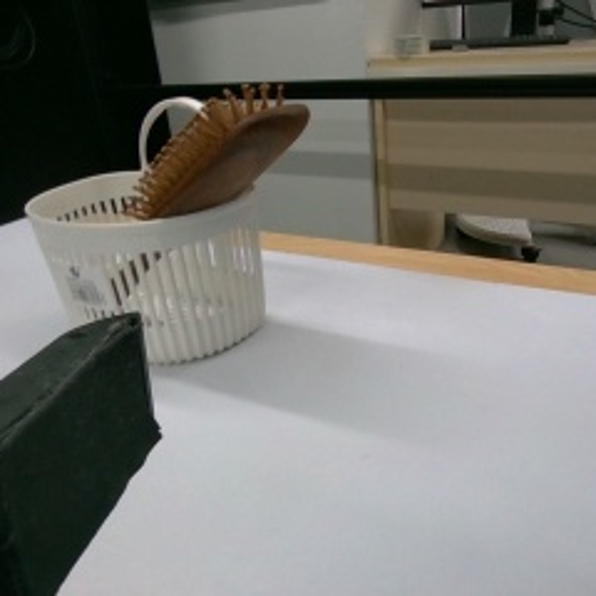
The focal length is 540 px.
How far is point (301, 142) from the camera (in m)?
1.64
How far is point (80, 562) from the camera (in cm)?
22.1
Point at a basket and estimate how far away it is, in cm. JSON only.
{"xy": [175, 266], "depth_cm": 32.5}
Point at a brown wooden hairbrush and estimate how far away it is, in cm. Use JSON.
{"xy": [214, 157], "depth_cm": 27.9}
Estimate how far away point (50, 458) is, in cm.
6.7
